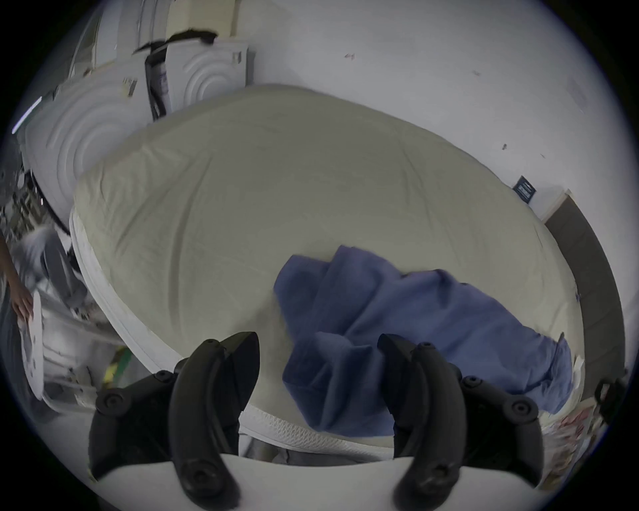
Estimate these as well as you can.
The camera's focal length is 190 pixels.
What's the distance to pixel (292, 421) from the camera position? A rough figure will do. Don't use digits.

Ten centimetres.

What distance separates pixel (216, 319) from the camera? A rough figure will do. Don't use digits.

Thirteen centimetres.

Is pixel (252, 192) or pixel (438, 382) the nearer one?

Pixel (438, 382).

